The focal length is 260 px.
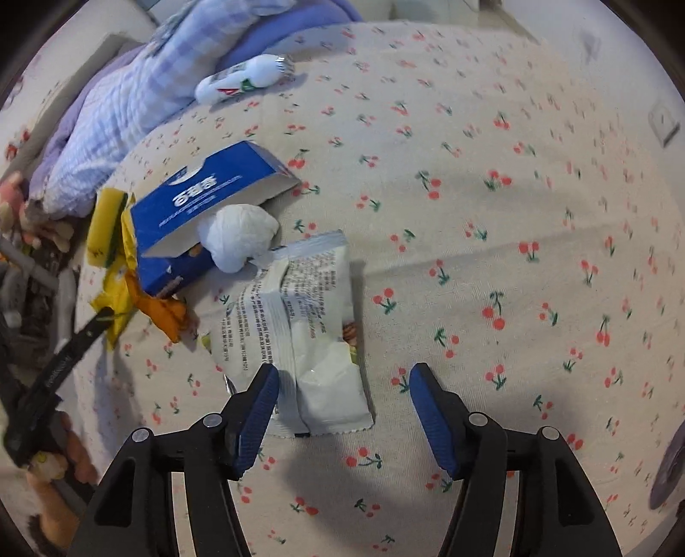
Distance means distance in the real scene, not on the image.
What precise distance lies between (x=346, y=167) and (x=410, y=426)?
15.3 centimetres

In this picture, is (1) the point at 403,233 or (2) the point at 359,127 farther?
(2) the point at 359,127

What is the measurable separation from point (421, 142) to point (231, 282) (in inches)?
5.92

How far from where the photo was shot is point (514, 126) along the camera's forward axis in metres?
0.13

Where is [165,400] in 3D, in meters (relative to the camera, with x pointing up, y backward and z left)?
(-0.073, -0.153, 0.133)

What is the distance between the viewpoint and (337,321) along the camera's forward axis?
0.397ft

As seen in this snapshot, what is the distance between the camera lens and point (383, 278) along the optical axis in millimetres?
133

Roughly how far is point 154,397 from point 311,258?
0.542 feet

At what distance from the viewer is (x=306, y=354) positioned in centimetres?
12.0

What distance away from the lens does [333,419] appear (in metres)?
0.12

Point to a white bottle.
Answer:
[243,81]

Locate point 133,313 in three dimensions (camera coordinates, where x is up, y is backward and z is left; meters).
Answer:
(-0.011, -0.179, 0.188)

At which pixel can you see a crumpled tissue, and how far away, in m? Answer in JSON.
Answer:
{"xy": [240, 236], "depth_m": 0.127}

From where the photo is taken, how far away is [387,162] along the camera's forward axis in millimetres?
146

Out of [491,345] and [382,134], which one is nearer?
[491,345]

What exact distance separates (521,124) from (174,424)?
337mm

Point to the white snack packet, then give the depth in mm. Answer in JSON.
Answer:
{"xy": [308, 325], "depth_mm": 120}

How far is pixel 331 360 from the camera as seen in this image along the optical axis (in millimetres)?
119

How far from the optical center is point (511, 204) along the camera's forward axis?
4.86 inches
